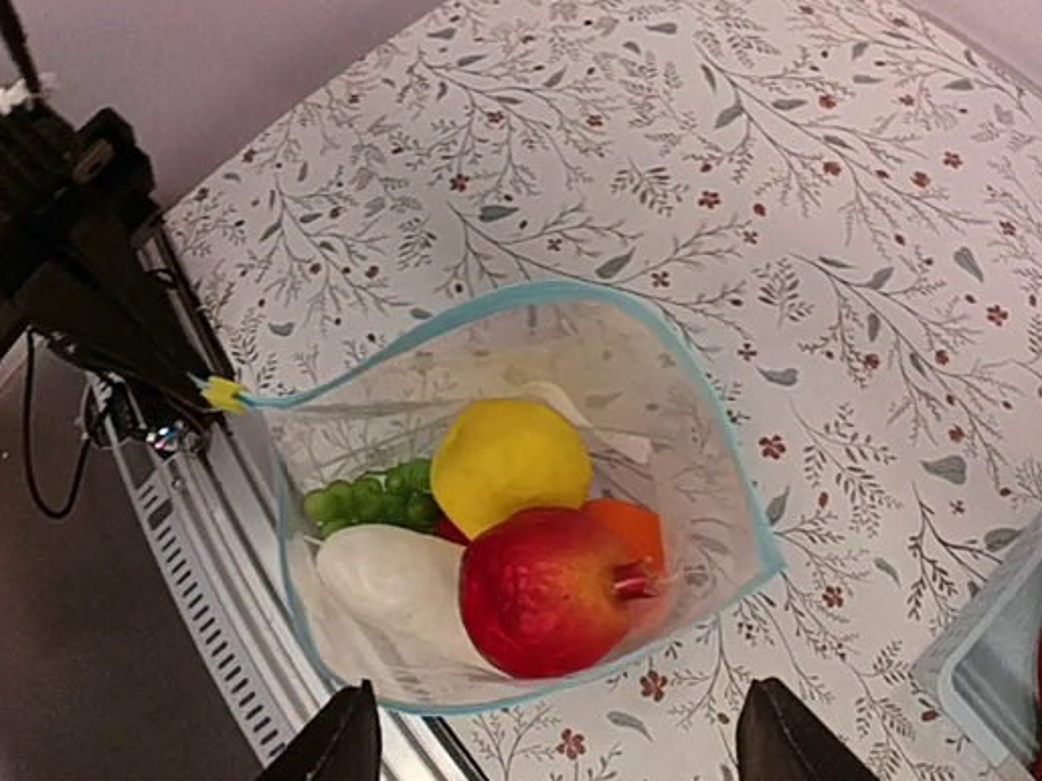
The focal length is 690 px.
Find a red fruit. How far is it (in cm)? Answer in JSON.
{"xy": [551, 591], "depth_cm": 24.4}
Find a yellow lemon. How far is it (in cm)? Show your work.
Location: (506, 460)
Edge pixels: (429, 485), (579, 437)
Size in the image = √((579 − 429)² + (485 − 437)²) = 157 px
Real size ≈ 7.4 cm
Depth = focal length × real size ÷ size in the image = 690 × 7.4 ÷ 157 = 32.5 cm
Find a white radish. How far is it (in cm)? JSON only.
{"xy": [385, 581], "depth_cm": 29.5}
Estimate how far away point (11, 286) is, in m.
0.176
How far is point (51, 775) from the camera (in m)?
0.425
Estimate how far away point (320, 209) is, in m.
0.588
